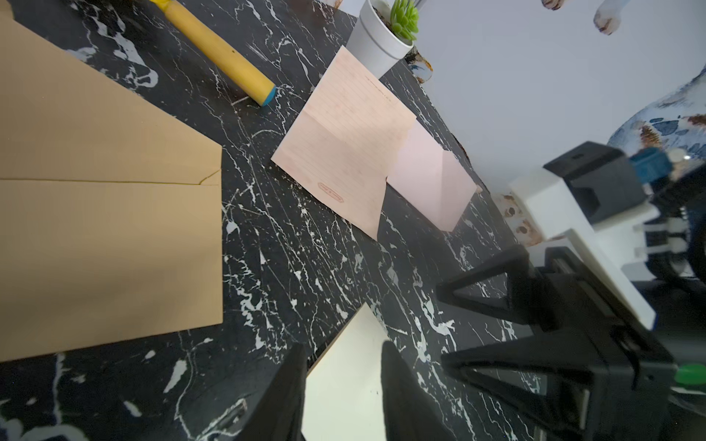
> If the photo were rotated 90 degrees clockwise, would the yellow shovel near column 217, row 50 appear above or below the brown envelope near column 107, row 228?
Below.
> Scanning the gripper right-to-left across the camera view, does it line up with the yellow shovel near column 217, row 50 before or after crossing where it is now?
After.
> Applying a synthetic depth-of-field filter focused right near the lens, which would lose more detail, the yellow shovel near column 217, row 50 or the brown envelope near column 107, row 228?
The yellow shovel.
> Suppose the brown envelope near column 107, row 228 and the yellow shovel near column 217, row 50 were aligned directly in front of the lens, one behind the other. Which would hide the other, the yellow shovel near column 217, row 50 or the brown envelope near column 107, row 228?
The brown envelope.
